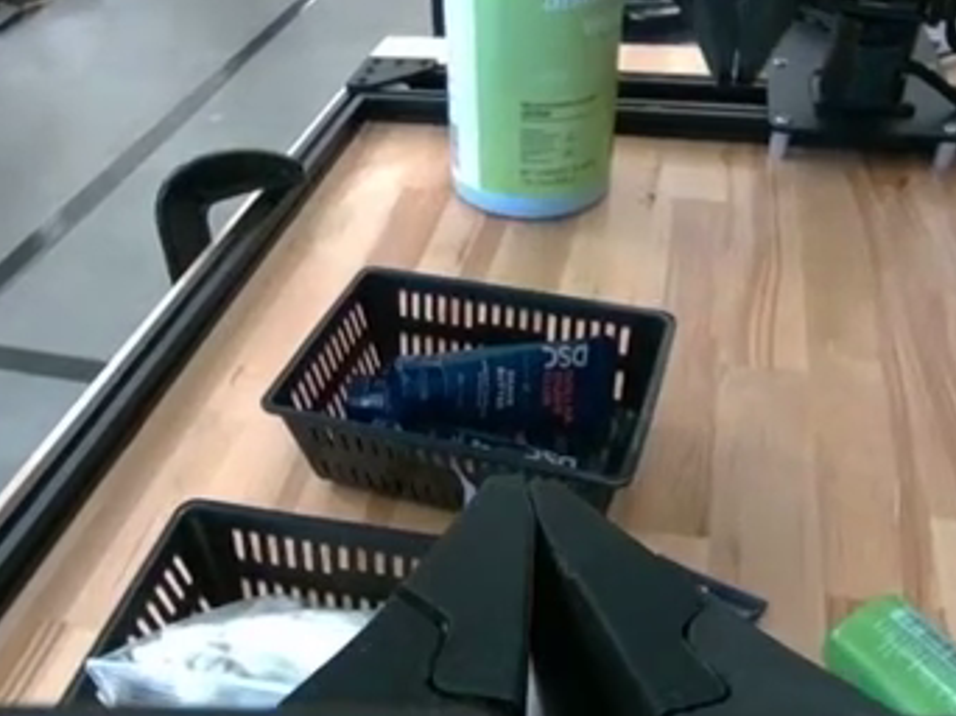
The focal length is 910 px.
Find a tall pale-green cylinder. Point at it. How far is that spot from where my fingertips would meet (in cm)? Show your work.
Where the fingertips would meet: pixel (523, 538), depth ≈ 11.0 cm
Tall pale-green cylinder: pixel (529, 12), depth ≈ 50.0 cm
Forward = object depth − fingertip depth = 50.0 − 11.0 = 39.0 cm
Right of the fingertips ≈ 4.0 cm
Down from the fingertips ≈ -22.2 cm
Total distance = √(forward² + right² + down²) = √(39.0² + 4.0² + (-22.2)²) = 45.1 cm
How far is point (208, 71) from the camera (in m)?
3.253
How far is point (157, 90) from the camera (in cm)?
314.5
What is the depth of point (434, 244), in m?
0.569
